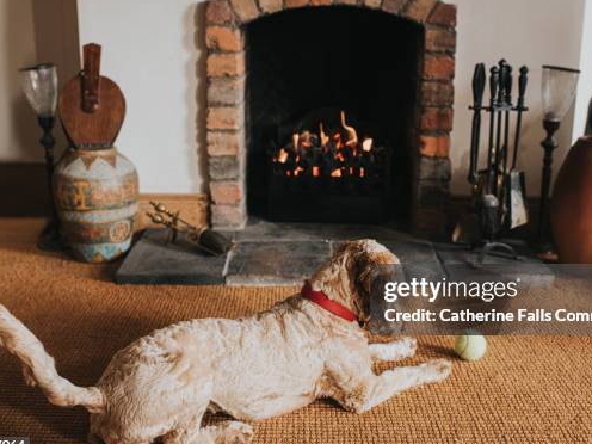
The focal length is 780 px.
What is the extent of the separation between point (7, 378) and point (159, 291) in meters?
0.72

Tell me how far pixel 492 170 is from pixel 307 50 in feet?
3.38

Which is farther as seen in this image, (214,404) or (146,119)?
(146,119)

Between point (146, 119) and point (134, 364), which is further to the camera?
point (146, 119)

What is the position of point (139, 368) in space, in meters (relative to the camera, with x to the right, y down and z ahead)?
(-0.36, 0.34, 1.79)

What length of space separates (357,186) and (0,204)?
1.74 meters

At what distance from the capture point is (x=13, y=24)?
3.55m

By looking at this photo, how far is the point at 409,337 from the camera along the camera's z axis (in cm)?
243

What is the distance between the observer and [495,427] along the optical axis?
6.60 ft

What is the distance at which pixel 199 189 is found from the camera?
3.33m

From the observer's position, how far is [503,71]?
2901mm

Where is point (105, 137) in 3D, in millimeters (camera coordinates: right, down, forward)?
(-742, -328, 3032)

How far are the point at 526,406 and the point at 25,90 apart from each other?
2.22m

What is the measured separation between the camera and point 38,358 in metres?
1.64

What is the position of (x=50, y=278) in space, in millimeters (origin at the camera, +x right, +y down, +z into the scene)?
(-934, 216, 2968)

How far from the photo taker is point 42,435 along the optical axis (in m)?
1.98

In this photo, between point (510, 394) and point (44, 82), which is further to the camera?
point (44, 82)

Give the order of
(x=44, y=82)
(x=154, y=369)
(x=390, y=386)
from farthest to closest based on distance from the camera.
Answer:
(x=44, y=82)
(x=390, y=386)
(x=154, y=369)

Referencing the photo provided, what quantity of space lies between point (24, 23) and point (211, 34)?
101 centimetres

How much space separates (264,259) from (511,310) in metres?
0.94

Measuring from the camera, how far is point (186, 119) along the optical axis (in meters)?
3.25

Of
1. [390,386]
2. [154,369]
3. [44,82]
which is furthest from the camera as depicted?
[44,82]

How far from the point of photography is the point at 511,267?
2906 mm
